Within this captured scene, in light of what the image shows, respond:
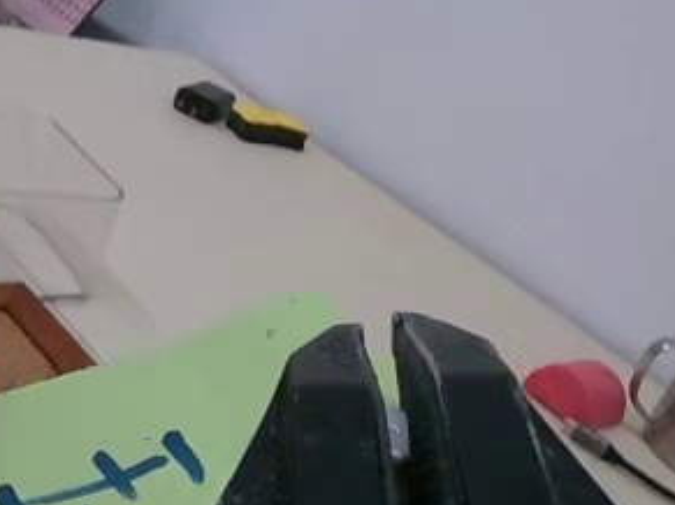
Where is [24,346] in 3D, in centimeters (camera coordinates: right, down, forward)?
(-12.8, 3.9, 36.5)

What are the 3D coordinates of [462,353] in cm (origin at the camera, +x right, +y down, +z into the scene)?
(1.2, 1.0, 8.6)

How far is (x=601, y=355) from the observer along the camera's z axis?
2.148ft

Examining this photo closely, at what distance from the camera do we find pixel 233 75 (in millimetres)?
894

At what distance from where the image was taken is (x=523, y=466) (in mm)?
71

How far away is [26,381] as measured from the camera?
344mm

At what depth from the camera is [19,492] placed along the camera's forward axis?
0.456ft

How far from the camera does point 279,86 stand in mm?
860

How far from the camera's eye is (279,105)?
0.859 m

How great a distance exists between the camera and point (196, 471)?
14.6 cm

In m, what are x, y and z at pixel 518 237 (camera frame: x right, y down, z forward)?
(0.141, -0.011, 0.721)

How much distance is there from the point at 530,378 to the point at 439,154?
0.890 ft

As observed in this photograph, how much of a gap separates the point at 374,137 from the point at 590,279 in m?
0.228

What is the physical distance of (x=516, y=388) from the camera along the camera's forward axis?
7.9 centimetres
